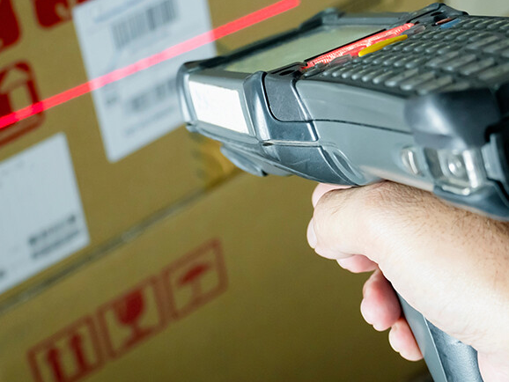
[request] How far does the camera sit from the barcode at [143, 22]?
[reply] The barcode at [143, 22] sits about 72.8 centimeters away.
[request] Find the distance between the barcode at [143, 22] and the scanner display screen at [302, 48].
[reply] That's roughly 16.5 centimeters.
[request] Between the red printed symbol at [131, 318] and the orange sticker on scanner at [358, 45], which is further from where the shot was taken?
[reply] That would be the red printed symbol.
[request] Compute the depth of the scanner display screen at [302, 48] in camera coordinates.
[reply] It's roughly 60.2 centimeters from the lens.
